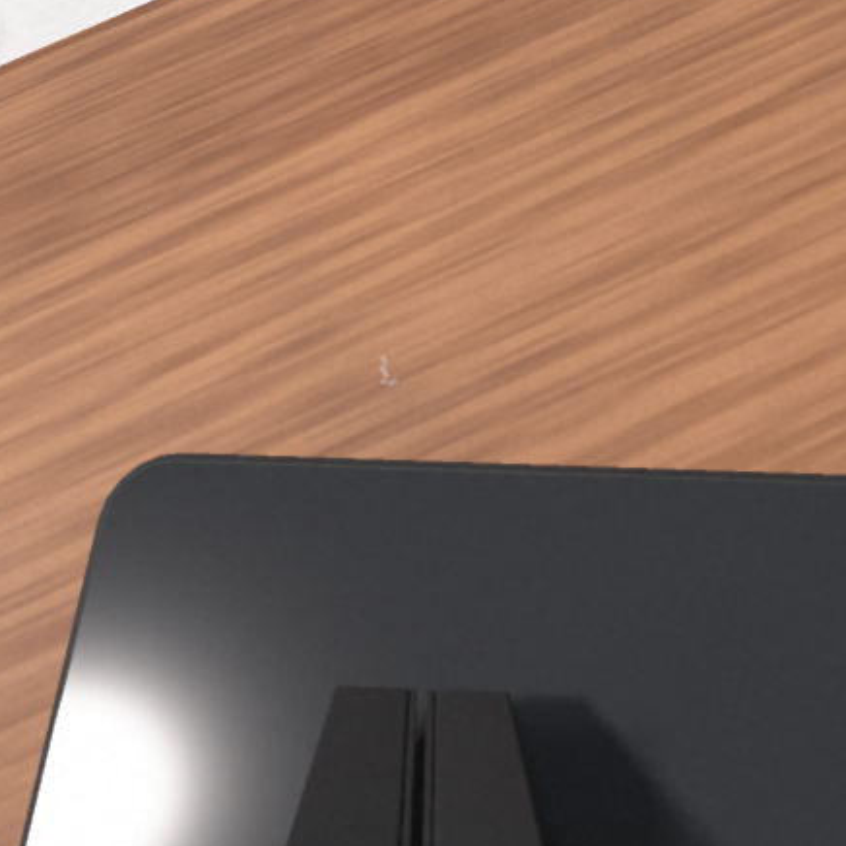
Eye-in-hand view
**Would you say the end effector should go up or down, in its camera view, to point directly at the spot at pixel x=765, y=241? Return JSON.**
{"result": "up"}

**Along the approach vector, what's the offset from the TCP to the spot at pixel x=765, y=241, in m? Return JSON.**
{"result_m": 0.06}

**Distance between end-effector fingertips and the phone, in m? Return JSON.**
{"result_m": 0.03}

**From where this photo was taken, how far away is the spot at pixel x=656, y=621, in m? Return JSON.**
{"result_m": 0.09}

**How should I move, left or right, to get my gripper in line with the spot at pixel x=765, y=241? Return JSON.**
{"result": "right"}

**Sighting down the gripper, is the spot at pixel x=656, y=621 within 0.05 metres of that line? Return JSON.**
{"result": true}

